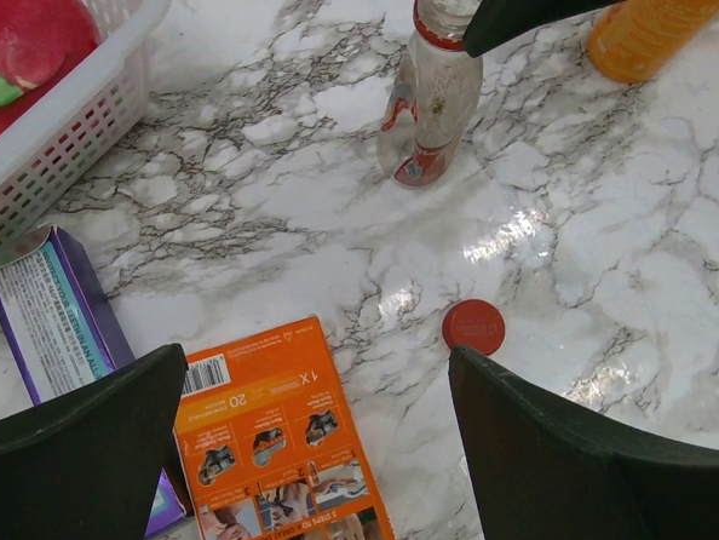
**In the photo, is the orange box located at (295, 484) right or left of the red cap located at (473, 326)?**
left

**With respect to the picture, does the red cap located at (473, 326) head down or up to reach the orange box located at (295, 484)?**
down

